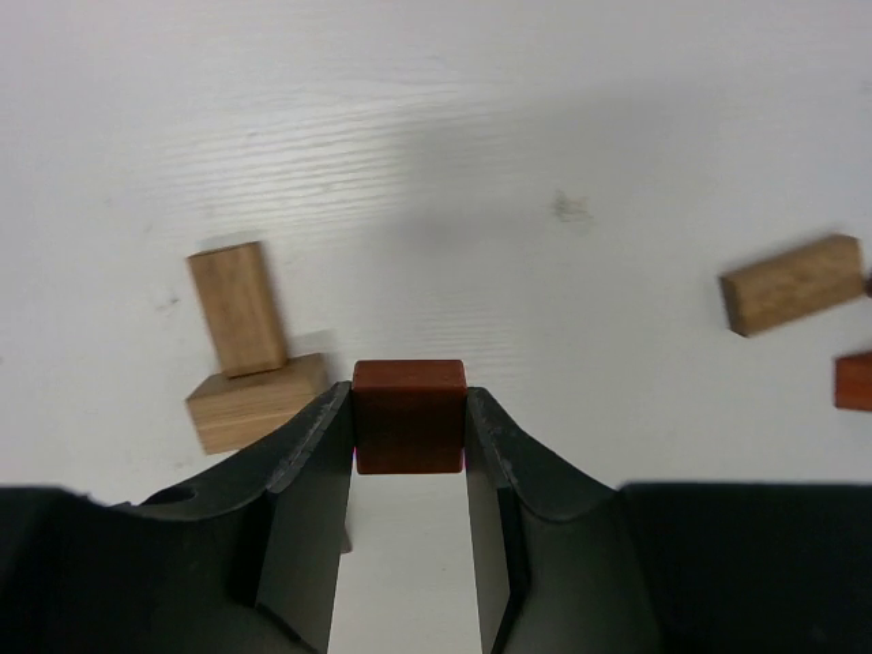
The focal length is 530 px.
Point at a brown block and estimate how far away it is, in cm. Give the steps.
Position in the image: (410, 402)
Opposite edges: (409, 361), (409, 473)
Apparent size = 473 − 361 = 112 px
Actual size ≈ 3.1 cm
Depth = focal length × actual size / apparent size = 530 × 3.1 / 112 = 14.7 cm
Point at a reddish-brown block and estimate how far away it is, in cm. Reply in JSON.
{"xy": [852, 368], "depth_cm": 26.8}
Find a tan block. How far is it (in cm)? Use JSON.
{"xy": [235, 412], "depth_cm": 24.0}
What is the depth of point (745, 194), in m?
0.245
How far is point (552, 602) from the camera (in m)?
0.056
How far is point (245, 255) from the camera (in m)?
0.235
